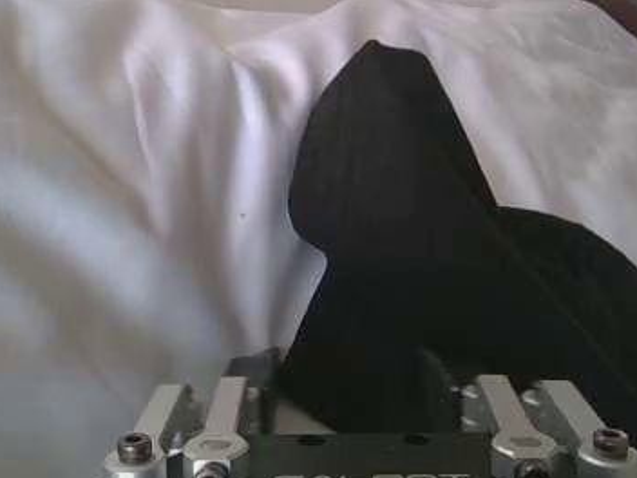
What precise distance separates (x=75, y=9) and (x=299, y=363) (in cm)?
13.2

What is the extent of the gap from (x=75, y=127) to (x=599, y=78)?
78.1cm

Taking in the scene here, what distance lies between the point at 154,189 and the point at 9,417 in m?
0.073

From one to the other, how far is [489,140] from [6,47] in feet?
0.887

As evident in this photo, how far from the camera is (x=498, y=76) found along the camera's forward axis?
0.470 meters

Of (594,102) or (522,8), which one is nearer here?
(594,102)

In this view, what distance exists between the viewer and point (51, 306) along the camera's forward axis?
15.3 cm

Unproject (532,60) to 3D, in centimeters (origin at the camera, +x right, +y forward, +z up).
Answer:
(20.0, 66.1, 16.6)

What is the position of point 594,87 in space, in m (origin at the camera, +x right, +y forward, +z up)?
(0.298, 0.765, 0.163)

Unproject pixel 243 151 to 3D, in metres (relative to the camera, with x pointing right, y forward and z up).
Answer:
(-0.024, 0.227, 0.028)

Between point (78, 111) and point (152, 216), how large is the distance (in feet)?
0.111

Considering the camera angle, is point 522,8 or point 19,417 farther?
point 522,8

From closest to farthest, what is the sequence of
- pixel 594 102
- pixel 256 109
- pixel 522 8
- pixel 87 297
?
pixel 87 297
pixel 256 109
pixel 594 102
pixel 522 8

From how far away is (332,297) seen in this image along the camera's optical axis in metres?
0.220

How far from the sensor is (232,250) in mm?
208

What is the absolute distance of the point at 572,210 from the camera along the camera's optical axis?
392 millimetres

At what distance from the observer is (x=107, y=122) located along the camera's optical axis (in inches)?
7.48

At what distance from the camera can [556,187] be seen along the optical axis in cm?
40.0

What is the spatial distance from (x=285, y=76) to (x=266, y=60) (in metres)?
0.019

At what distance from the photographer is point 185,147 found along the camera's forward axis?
0.206 metres

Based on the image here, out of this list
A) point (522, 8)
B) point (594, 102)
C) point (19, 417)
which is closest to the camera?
point (19, 417)

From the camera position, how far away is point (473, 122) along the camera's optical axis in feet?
1.321
